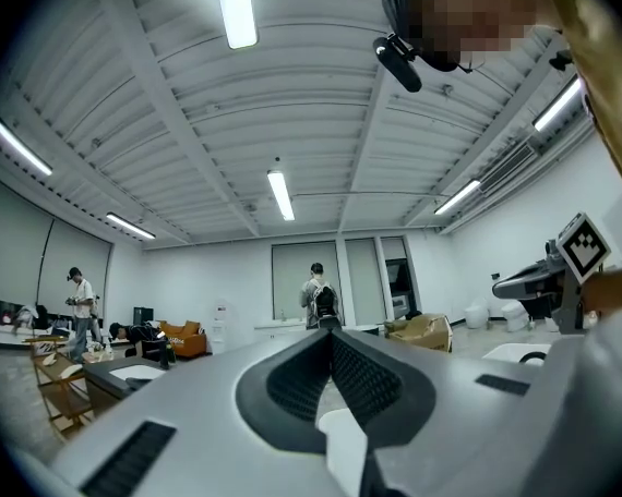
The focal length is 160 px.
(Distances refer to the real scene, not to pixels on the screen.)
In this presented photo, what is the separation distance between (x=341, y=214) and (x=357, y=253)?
1109 mm

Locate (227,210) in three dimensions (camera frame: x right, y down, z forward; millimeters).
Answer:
(-1596, -714, 2954)

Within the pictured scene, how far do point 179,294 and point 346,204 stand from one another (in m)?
4.385

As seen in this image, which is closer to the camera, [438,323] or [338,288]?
[438,323]

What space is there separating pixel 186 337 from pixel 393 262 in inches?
195.44

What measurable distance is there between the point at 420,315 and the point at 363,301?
1.323 m

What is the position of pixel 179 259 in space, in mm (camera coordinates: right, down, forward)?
(-3450, 294, 3742)

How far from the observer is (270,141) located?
1.671 m

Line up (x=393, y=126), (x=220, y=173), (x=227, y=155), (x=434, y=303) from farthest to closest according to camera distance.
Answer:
1. (x=434, y=303)
2. (x=220, y=173)
3. (x=227, y=155)
4. (x=393, y=126)

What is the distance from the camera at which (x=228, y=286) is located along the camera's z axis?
3561 millimetres

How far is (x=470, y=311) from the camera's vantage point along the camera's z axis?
2.436 m

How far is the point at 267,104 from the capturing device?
123.5cm

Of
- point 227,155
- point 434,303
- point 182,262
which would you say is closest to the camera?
point 227,155

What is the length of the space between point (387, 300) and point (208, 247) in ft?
14.759

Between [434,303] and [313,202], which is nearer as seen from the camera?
[313,202]

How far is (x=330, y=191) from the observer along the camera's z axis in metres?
2.660

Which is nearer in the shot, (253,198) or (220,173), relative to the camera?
(220,173)

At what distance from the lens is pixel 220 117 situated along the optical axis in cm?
128.9

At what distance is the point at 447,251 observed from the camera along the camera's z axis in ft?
11.903

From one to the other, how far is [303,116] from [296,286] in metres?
3.122

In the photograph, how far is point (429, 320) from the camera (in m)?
1.962

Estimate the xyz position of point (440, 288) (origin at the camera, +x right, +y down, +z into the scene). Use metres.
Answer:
(3.206, 1.008, 3.333)

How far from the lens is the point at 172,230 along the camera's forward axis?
3.152 meters
